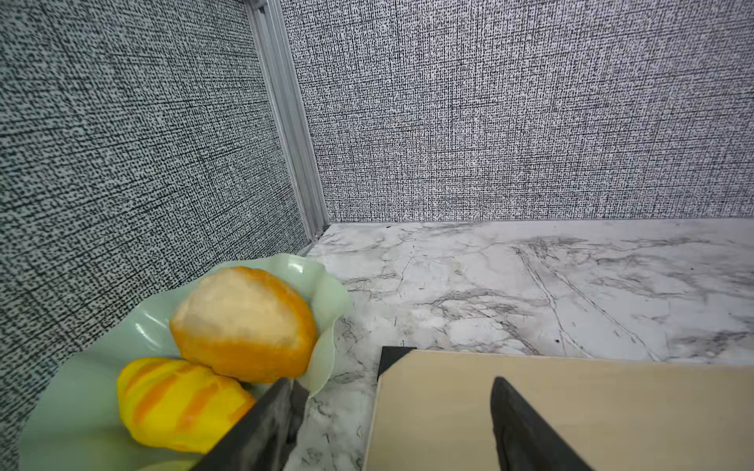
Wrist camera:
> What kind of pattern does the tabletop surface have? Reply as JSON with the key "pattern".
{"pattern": "marble"}
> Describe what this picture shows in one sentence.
A gripper's two dark fingers reach over a marbled tabletop with a pale green wavy-edged dish holding bread-like and yellow items on the left, a pale flat board-like object on the right, and grey woven-looking panels behind.
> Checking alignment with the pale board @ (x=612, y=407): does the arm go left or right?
right
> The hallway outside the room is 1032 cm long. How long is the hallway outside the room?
1032 cm
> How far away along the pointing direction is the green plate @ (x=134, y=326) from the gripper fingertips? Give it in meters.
roughly 0.128m
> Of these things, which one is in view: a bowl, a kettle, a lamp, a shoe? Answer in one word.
Bowl
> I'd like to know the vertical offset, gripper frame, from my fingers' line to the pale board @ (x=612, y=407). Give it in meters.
down: 0.102m
